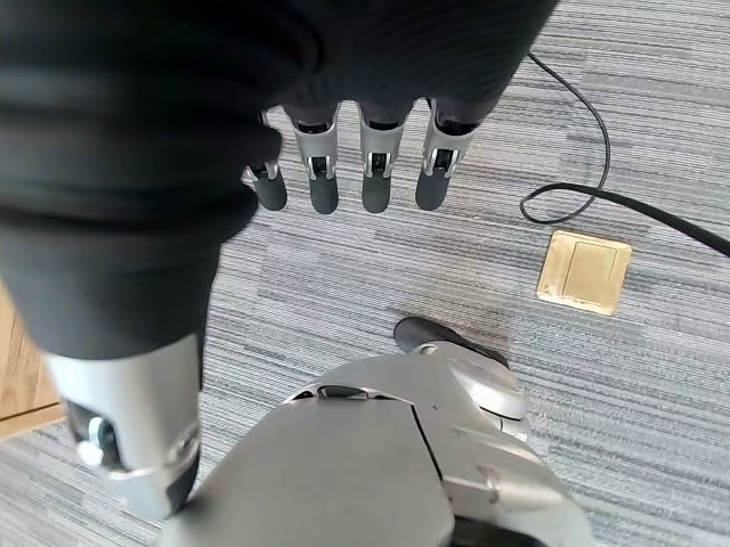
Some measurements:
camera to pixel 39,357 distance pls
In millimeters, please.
approximately 517 millimeters
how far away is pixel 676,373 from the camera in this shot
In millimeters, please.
approximately 511 millimeters
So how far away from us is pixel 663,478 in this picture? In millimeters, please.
approximately 510 millimeters
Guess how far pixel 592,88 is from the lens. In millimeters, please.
approximately 546 millimeters
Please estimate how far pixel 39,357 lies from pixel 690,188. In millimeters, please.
approximately 968 millimeters
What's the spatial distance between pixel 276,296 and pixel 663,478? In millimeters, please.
approximately 641 millimeters
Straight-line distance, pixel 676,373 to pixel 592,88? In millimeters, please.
approximately 437 millimeters
